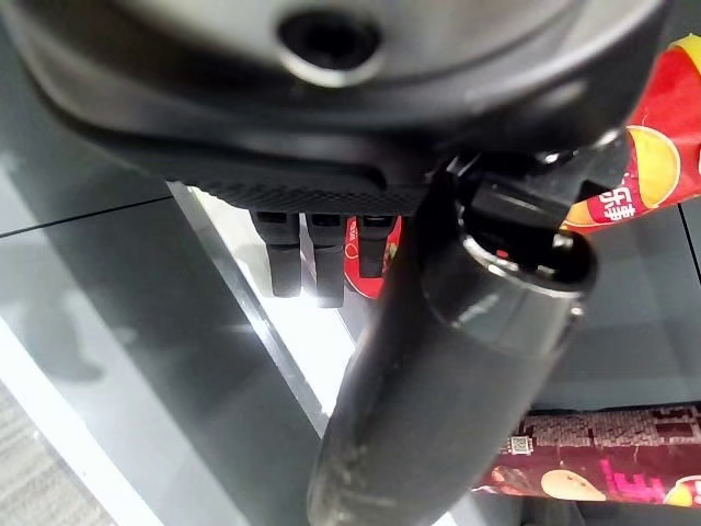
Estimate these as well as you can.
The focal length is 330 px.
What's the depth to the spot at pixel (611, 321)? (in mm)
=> Roughly 341mm.
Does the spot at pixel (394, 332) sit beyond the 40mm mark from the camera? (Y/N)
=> Y.
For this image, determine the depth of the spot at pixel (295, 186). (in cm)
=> Roughly 6.3cm.
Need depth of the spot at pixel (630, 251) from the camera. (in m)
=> Roughly 0.308m.
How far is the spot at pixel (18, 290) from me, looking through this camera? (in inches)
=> Roughly 13.5in.
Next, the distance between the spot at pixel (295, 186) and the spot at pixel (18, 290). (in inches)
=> Roughly 17.7in.
